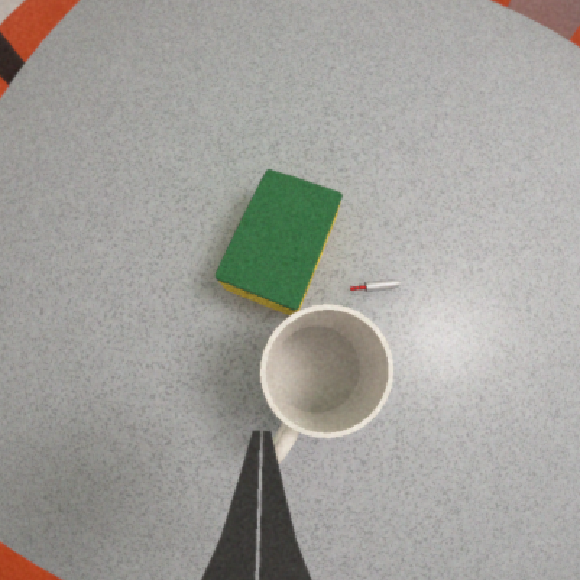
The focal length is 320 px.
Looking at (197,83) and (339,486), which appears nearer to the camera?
(339,486)

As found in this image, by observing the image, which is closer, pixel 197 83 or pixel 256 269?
pixel 256 269

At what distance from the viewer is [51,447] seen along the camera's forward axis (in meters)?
0.236

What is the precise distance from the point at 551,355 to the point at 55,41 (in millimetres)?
1015

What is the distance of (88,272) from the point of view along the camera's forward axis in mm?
280

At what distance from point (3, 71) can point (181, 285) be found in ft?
8.218

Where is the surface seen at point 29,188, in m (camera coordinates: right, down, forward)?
(-0.343, -0.142, 0.309)

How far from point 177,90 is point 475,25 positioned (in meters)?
0.578

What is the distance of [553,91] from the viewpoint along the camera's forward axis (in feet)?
1.187

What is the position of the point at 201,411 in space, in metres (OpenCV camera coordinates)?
(-0.075, 0.103, 0.250)

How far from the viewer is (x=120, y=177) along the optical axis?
306mm

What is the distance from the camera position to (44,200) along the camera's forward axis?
11.94 inches

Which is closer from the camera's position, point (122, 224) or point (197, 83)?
point (122, 224)

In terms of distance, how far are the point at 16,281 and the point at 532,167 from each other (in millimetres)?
661

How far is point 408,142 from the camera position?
1.030ft

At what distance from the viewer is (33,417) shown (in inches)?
9.57

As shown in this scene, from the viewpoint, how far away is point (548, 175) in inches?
12.28

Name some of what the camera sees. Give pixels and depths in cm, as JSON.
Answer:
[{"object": "sponge", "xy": [279, 242], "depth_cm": 24.3}, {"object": "plug", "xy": [378, 285], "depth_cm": 26.6}, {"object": "mug", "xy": [324, 373], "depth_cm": 25.4}]
